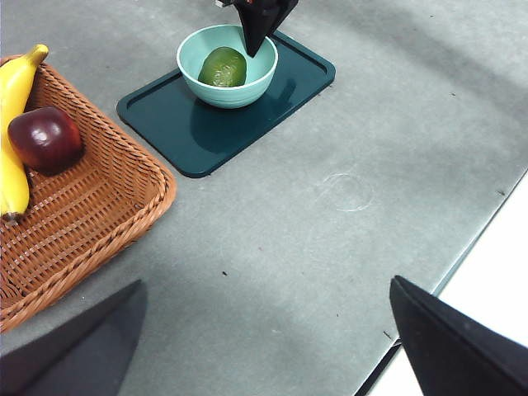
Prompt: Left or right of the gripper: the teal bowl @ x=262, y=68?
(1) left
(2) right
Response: 1

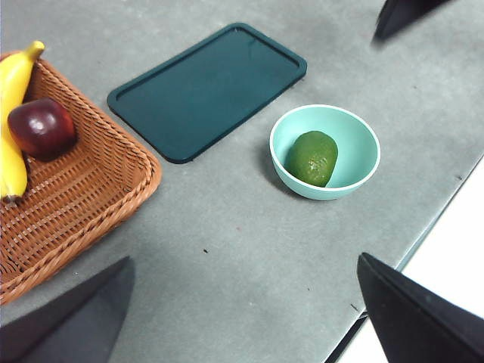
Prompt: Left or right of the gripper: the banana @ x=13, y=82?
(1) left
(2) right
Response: 1

